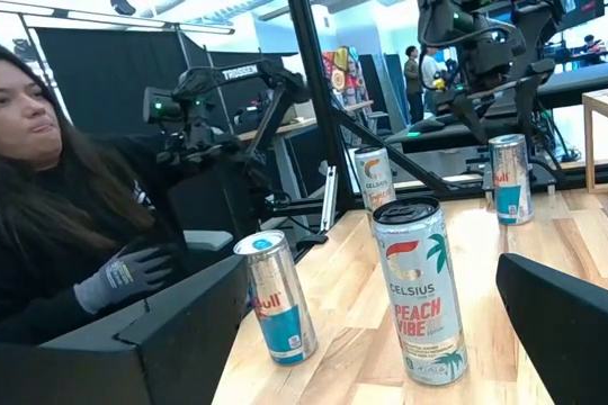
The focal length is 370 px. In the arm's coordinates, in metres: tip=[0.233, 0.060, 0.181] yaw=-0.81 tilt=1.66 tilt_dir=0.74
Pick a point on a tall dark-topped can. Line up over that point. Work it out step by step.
Tall dark-topped can: at (409, 226)
Going straight down, the gripper lands: below the image
Error right in the image ≈ 0.030 m
Error up in the image ≈ 0.154 m
Image right, in the arm's axes = (cos(yaw), sin(yaw)) = (cos(-0.81), sin(-0.81)) = (0.689, -0.724)
Image up, in the arm's axes = (-sin(yaw), cos(yaw)) = (0.724, 0.689)
Move = error right × image right + error up × image up = 0.030 × (0.689, -0.724) + 0.154 × (0.724, 0.689) = (0.132, 0.084) m
Goal = tip + move = (0.233, 0.060) + (0.132, 0.084) = (0.365, 0.144) m
Length of the move = √(0.132² + 0.084²) = 0.156 m
Lined up before the move (within 0.02 m)? 0.156 ≥ 0.02, so no
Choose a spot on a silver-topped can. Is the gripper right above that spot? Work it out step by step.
Silver-topped can: at (276, 299)
Going straight down, the gripper lands: below the image
Error right in the image ≈ -0.102 m
Error up in the image ≈ 0.224 m
Image right, in the arm's axes = (cos(yaw), sin(yaw)) = (cos(-0.81), sin(-0.81)) = (0.689, -0.724)
Image up, in the arm's axes = (-sin(yaw), cos(yaw)) = (0.724, 0.689)
Move = error right × image right + error up × image up = -0.102 × (0.689, -0.724) + 0.224 × (0.724, 0.689) = (0.092, 0.228) m
Goal = tip + move = (0.233, 0.060) + (0.092, 0.228) = (0.325, 0.288) m
Length of the move = √(0.092² + 0.228²) = 0.246 m
Lined up (within 0.02 m)? 0.246 ≥ 0.02, so no
